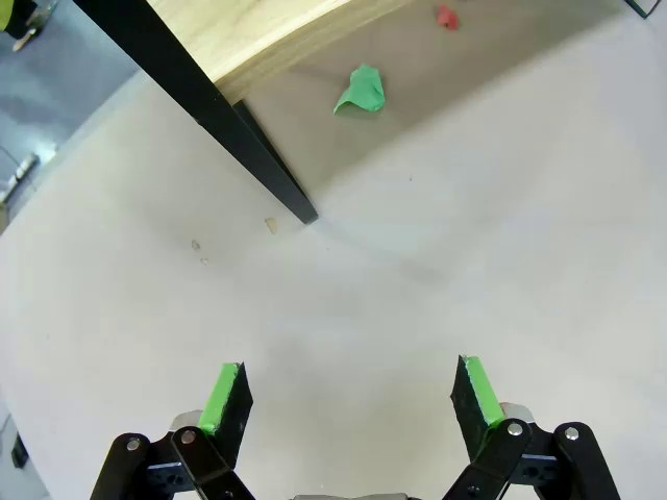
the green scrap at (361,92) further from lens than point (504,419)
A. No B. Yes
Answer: B. Yes
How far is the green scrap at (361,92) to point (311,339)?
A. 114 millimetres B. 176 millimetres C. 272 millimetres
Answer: B. 176 millimetres
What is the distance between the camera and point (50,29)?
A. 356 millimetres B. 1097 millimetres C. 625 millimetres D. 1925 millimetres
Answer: B. 1097 millimetres
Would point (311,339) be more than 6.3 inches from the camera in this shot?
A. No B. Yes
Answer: B. Yes
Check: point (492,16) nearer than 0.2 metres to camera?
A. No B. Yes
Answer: A. No
